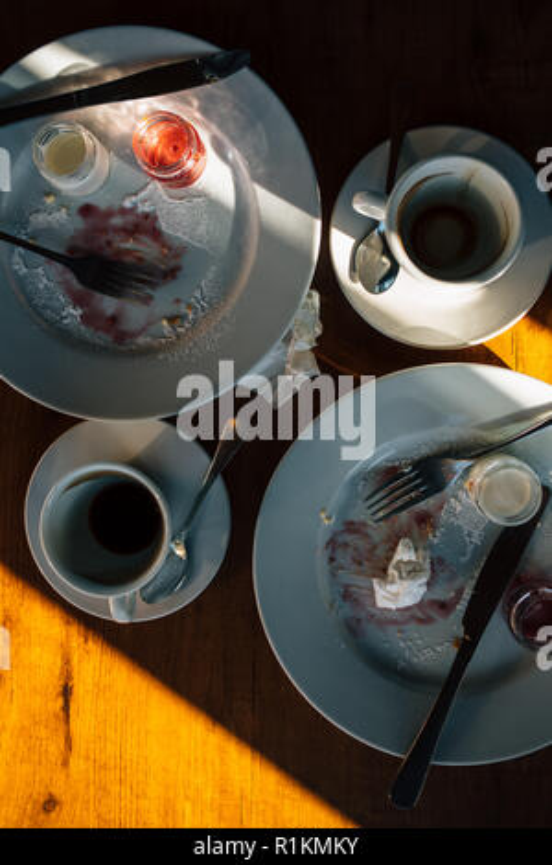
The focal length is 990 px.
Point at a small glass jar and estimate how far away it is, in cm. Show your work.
Position in the image: (505, 490)
Edges: (471, 466), (536, 512)
Apparent size = √((536 − 471)² + (512 − 466)²) = 80 px
Physical size ≈ 5.1 cm
Depth = focal length × physical size ÷ apparent size = 990 × 5.1 ÷ 80 = 63.1 cm
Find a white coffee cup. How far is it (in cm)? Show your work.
Position in the image: (449, 221)
Edges: (356, 196), (521, 242)
Apparent size = √((521 − 356)² + (242 − 196)²) = 171 px
Physical size ≈ 11.1 cm
Depth = focal length × physical size ÷ apparent size = 990 × 11.1 ÷ 171 = 64.3 cm
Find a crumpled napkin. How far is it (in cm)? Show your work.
Position in the image: (291, 350)
Edges: (260, 392), (319, 295)
Apparent size = √((319 − 260)² + (392 − 295)²) = 114 px
Physical size ≈ 7.6 cm
Depth = focal length × physical size ÷ apparent size = 990 × 7.6 ÷ 114 = 66.0 cm
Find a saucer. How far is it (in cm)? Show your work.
Position in the image: (161, 470)
Edges: (54, 442), (221, 560)
Apparent size = √((221 − 54)² + (560 − 442)²) = 204 px
Physical size ≈ 13.8 cm
Depth = focal length × physical size ÷ apparent size = 990 × 13.8 ÷ 204 = 67.0 cm
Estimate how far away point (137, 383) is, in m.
0.66
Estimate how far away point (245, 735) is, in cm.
68.2
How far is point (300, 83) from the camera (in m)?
0.66
